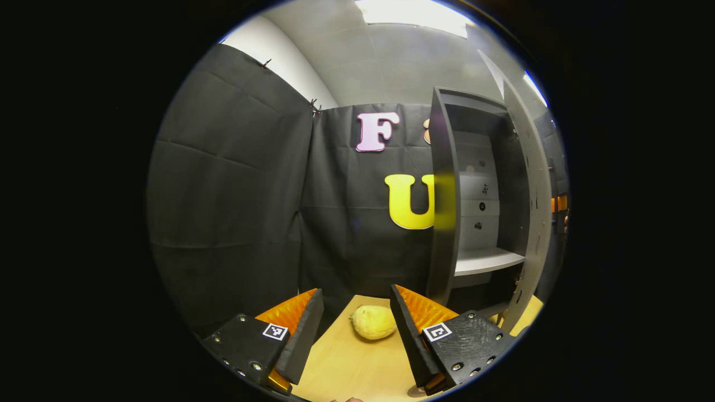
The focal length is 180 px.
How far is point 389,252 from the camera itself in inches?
33.56

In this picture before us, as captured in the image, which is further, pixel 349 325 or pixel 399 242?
pixel 399 242

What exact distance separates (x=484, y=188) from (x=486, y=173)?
0.075m

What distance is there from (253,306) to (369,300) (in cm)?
60.8

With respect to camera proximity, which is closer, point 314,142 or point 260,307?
point 260,307

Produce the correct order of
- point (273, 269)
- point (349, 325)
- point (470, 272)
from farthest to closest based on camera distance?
point (273, 269)
point (349, 325)
point (470, 272)

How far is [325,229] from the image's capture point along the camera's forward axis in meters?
0.957

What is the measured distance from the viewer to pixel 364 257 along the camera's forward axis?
88.2 cm

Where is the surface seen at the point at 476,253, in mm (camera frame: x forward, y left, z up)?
(553, -474, -220)

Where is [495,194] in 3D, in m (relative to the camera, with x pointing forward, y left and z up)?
(0.605, -0.619, 0.049)

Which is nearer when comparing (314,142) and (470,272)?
(470,272)

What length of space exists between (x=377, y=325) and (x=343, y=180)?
32.18 inches

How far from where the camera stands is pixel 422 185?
84.6cm

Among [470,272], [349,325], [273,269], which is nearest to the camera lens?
[470,272]

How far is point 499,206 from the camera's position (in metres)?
0.601

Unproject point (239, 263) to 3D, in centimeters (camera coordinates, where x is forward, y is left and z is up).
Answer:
(63.1, 51.7, -30.6)

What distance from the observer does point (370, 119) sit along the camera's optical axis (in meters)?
1.008

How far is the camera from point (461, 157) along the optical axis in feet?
2.082

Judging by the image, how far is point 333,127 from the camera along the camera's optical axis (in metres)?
1.098

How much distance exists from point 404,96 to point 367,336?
10.338 feet

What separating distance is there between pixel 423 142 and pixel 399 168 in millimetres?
230

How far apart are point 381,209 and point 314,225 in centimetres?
38.9

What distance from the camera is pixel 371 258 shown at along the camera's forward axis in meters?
0.872
